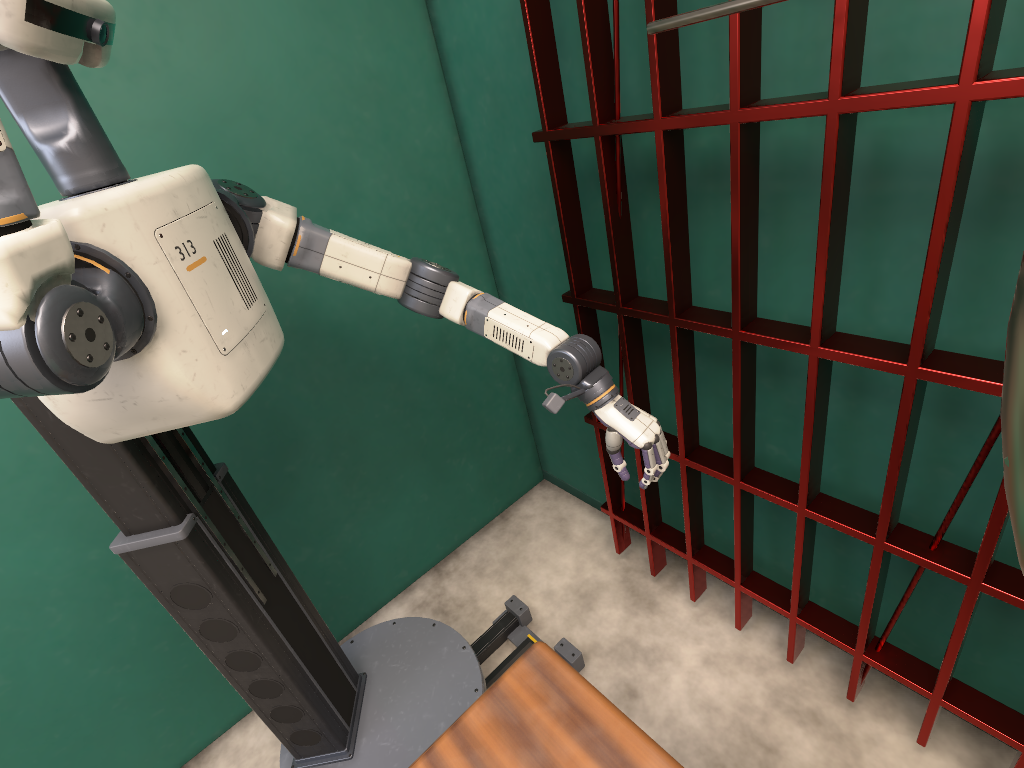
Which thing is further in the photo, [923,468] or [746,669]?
[746,669]

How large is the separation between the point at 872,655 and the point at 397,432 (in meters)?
1.243

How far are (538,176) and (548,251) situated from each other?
193 millimetres

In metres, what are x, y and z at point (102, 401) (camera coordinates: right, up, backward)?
(-0.452, -0.019, -0.586)

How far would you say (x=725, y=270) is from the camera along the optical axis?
1.041 m

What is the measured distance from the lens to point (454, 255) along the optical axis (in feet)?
5.036

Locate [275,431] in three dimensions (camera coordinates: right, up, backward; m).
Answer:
(-0.595, -0.119, -1.335)

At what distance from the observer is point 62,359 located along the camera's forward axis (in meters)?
0.434

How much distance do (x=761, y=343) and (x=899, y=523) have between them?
40.7cm

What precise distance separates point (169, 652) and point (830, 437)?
1.598 meters

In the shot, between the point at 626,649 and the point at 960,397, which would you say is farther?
the point at 626,649

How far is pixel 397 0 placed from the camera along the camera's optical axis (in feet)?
4.096

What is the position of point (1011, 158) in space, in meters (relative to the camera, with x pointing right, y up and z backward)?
(0.625, 0.282, -0.664)

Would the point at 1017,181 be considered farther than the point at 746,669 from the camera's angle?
No

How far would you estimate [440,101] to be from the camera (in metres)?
1.383

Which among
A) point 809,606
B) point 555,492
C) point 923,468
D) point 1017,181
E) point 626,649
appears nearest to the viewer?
point 1017,181

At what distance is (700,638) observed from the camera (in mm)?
1407

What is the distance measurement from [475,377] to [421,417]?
22.1 cm

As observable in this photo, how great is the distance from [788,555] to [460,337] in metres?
1.055

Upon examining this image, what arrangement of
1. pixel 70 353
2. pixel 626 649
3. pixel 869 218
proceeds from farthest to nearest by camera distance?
pixel 626 649
pixel 869 218
pixel 70 353

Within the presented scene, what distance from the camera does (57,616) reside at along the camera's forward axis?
3.731 ft

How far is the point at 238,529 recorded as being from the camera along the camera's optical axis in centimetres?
90.1

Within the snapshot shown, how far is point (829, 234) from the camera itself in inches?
28.97
